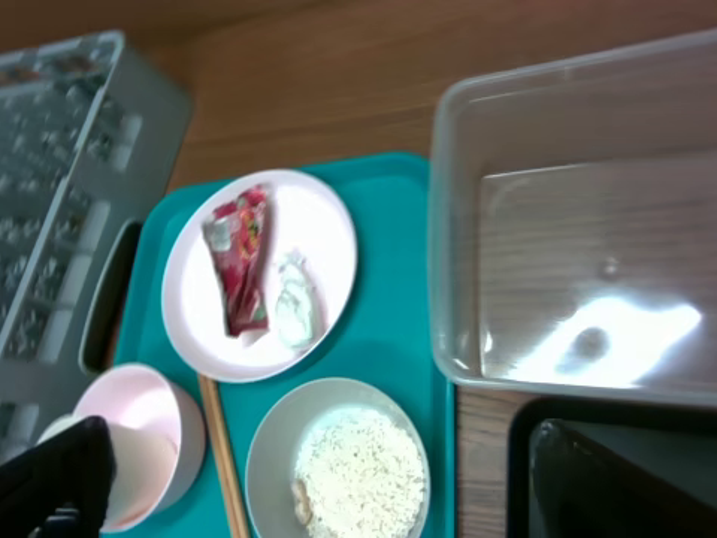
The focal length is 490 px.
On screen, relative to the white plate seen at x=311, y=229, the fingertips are lower.
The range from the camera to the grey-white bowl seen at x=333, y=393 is 32.8 centimetres.
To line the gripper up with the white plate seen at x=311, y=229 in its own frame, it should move 1.1 centimetres left and 7.1 centimetres down.
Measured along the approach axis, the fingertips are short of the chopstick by 25.2 centimetres.
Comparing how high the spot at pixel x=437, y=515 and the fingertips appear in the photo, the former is lower.
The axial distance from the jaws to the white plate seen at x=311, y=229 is 31.6 centimetres.
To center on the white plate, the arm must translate left.
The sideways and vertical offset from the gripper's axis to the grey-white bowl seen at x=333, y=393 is 0.7 centimetres right and 14.3 centimetres down.
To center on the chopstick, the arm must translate left.
